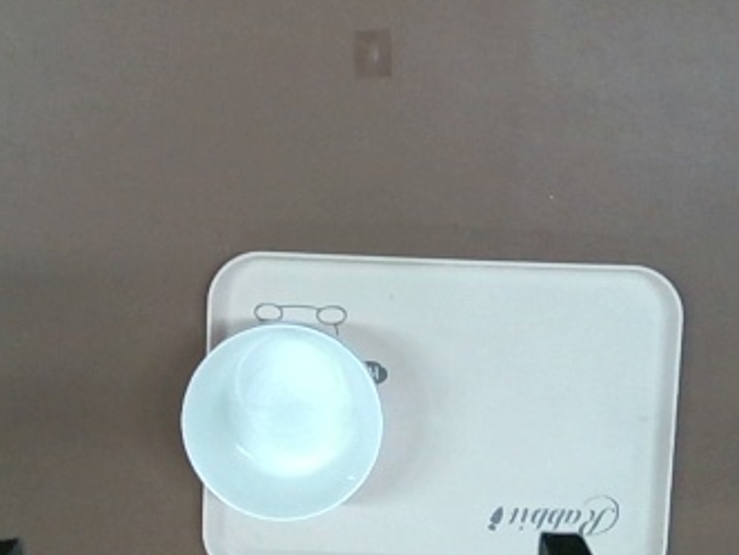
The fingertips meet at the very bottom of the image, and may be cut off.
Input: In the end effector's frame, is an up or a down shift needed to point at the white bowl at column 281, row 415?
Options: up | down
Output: down
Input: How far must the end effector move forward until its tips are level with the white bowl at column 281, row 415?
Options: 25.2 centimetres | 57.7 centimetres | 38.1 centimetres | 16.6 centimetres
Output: 38.1 centimetres
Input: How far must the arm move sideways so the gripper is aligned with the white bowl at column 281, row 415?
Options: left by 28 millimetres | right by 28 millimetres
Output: left by 28 millimetres
